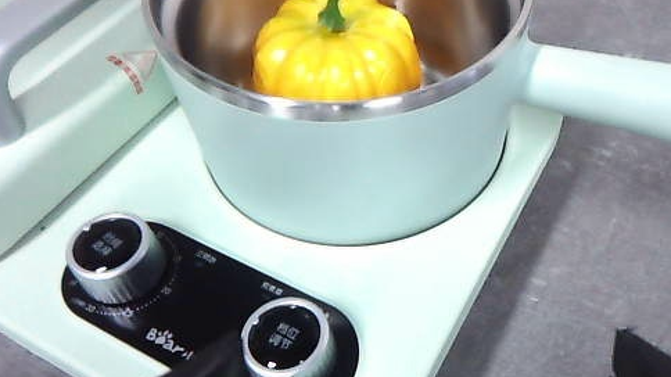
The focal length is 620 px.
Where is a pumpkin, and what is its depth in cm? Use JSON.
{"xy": [337, 47], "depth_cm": 28.5}
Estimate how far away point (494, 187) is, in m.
0.301
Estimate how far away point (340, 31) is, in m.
0.291
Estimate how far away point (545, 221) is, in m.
0.358
